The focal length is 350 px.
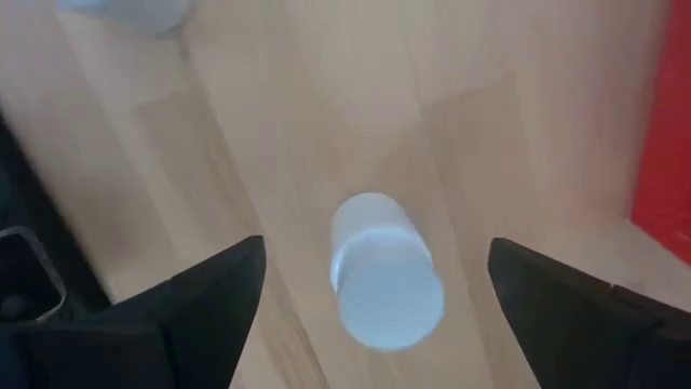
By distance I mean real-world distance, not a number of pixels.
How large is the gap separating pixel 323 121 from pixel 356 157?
0.076ft

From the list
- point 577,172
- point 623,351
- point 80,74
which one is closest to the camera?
point 623,351

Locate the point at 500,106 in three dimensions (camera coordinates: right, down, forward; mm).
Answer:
(73, -42, 165)

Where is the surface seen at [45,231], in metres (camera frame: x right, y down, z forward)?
(-0.143, 0.017, 0.164)

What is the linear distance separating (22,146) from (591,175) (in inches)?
10.90

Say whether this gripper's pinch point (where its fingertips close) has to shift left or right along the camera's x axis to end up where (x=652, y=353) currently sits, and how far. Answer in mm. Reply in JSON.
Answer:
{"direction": "right", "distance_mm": 38}

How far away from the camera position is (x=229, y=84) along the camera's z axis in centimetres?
15.8

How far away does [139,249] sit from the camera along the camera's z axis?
0.581 ft

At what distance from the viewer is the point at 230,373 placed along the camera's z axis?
8.2 cm

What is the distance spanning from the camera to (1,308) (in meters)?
0.141

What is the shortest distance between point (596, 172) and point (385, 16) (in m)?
0.130

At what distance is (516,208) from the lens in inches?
7.07

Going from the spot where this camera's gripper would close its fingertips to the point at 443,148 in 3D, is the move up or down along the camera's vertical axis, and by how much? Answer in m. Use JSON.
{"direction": "up", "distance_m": 0.041}

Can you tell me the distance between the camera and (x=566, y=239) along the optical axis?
18.6 cm

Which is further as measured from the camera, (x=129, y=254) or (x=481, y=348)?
(x=481, y=348)

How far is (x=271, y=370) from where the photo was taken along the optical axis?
0.200 metres

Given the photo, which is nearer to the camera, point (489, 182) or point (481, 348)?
point (489, 182)

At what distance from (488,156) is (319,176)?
0.275 ft

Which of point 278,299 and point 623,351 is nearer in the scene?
point 623,351

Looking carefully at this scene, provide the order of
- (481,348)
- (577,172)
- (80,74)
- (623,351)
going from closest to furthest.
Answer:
1. (623,351)
2. (80,74)
3. (577,172)
4. (481,348)

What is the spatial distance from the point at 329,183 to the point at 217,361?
0.108 m

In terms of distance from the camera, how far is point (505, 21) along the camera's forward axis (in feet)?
0.510

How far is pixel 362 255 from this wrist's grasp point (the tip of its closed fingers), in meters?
0.013

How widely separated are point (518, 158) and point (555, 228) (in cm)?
4.5

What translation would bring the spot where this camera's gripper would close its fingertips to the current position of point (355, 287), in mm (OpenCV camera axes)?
(-8, 11, 4)

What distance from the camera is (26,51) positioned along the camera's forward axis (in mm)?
152

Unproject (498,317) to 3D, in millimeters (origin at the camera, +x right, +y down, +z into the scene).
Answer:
(86, 69, 197)
